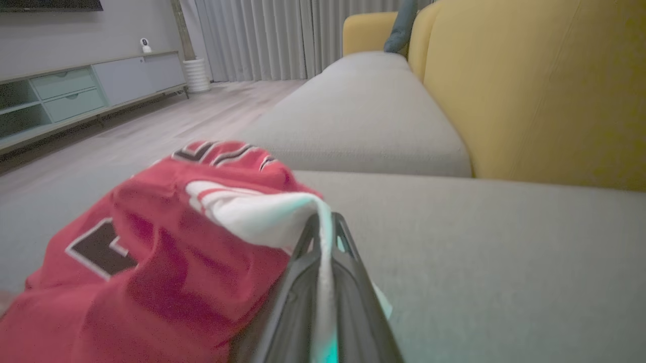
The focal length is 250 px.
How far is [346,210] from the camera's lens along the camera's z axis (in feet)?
0.86

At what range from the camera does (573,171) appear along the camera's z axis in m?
0.38

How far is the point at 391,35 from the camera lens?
6.559 feet

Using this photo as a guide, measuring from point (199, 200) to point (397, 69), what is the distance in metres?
1.40

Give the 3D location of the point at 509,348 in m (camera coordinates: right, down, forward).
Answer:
(0.109, 0.086, 0.141)

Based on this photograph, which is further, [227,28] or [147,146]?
[227,28]

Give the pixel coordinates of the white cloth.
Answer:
(262, 217)

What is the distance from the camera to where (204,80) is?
3.06 meters

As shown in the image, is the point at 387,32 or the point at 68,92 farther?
the point at 387,32

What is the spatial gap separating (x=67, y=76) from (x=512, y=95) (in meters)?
2.53

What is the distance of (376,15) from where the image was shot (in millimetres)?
2245

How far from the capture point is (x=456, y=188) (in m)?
0.30

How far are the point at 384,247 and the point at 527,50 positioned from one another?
403 mm

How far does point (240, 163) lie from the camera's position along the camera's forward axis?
0.649 ft

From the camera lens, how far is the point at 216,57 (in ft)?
11.70

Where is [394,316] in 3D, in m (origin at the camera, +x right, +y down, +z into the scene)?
(0.046, 0.075, 0.161)

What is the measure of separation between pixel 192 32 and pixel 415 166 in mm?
4002

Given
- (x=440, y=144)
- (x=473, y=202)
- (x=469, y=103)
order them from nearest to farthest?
(x=473, y=202), (x=440, y=144), (x=469, y=103)
